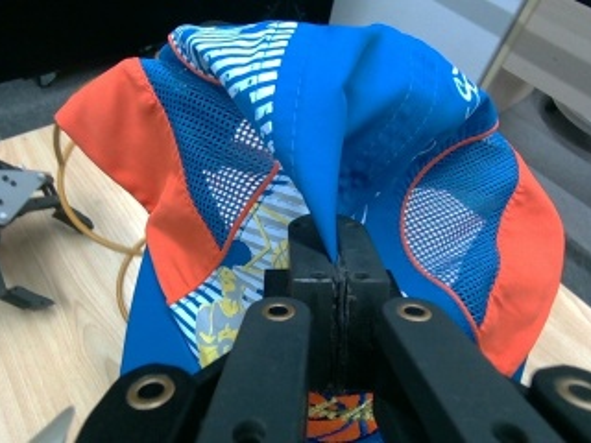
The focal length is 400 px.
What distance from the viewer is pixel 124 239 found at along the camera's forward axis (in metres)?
0.46

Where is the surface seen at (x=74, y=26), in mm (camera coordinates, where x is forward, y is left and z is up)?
(1395, 780, 689)

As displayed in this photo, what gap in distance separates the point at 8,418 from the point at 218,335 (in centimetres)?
32.5

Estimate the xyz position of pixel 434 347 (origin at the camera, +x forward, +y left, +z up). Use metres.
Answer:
(0.061, -0.021, -0.019)

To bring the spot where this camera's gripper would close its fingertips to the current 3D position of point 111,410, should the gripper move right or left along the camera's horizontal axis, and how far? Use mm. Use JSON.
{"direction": "left", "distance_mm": 31}

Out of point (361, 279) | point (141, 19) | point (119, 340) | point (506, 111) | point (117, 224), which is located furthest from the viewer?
point (506, 111)

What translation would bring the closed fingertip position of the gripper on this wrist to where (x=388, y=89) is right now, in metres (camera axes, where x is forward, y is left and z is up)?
(0.001, -0.019, 0.044)

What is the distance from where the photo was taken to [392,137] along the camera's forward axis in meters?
0.12

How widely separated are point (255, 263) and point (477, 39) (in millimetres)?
1513

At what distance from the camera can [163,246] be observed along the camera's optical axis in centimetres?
14.9

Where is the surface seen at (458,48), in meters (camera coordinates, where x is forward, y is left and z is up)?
(1.420, -0.577, 0.611)

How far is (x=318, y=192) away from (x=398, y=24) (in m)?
1.68

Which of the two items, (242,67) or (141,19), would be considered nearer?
(242,67)

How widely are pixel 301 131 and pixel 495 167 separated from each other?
0.258 feet

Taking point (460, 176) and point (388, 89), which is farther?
point (460, 176)

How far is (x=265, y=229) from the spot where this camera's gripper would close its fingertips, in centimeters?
2.9

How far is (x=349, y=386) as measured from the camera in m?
0.08

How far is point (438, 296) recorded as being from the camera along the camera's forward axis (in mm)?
127

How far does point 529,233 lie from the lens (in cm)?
13.8

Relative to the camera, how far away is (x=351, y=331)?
0.08m

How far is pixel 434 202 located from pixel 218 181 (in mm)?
75

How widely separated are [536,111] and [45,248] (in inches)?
79.25

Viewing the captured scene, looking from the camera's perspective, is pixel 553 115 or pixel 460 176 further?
pixel 553 115

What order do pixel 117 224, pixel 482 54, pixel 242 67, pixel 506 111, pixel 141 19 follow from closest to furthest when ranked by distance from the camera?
1. pixel 242 67
2. pixel 117 224
3. pixel 482 54
4. pixel 141 19
5. pixel 506 111

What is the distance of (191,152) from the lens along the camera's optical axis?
0.14 meters

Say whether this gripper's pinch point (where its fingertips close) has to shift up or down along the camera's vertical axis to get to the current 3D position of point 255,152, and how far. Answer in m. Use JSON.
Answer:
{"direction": "up", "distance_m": 0.030}

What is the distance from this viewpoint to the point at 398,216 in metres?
0.14
